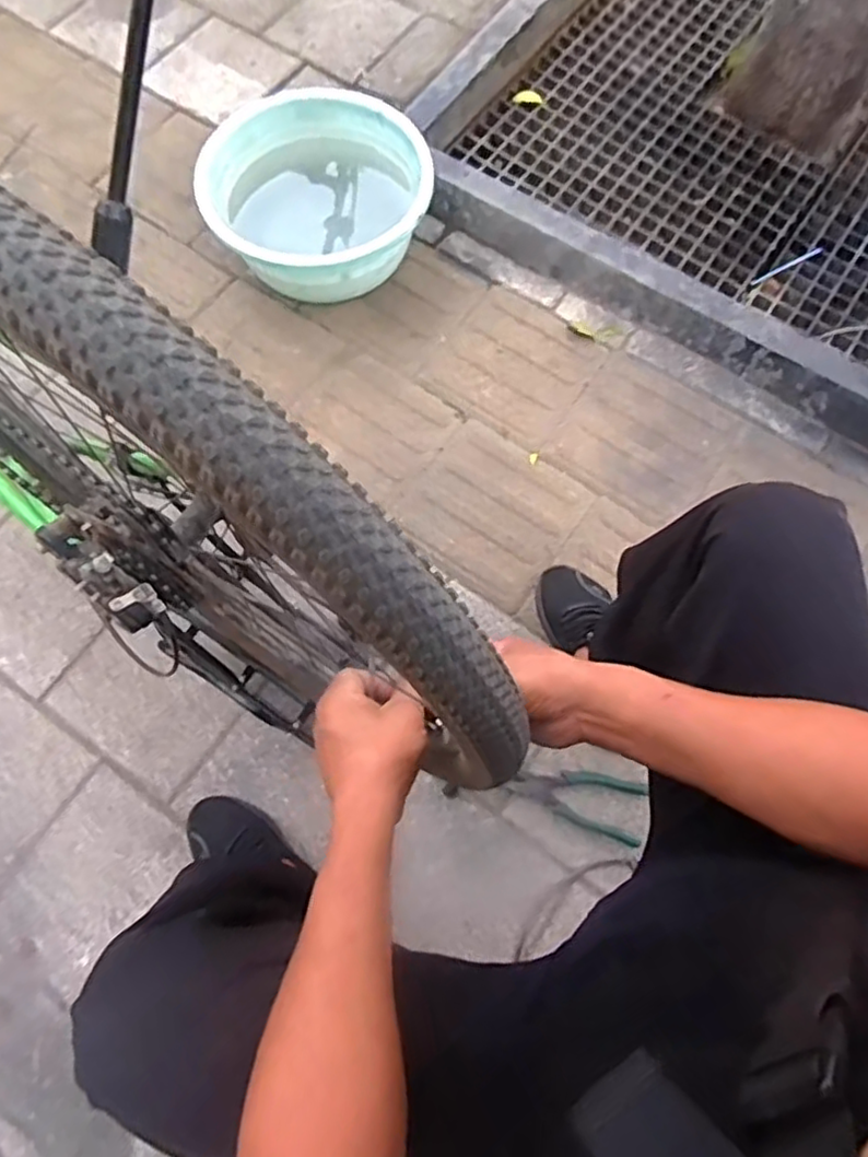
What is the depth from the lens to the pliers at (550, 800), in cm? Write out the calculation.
Edge pixels: (511, 787), (640, 839)
Actual span across the view ≈ 18.7 cm
Apparent span = √((640 − 511)² + (839 − 787)²) = 139 px
Focal length ≈ 710 px
Distance = focal length × actual span ÷ apparent span = 710 × 18.7 ÷ 139 = 95.5 cm
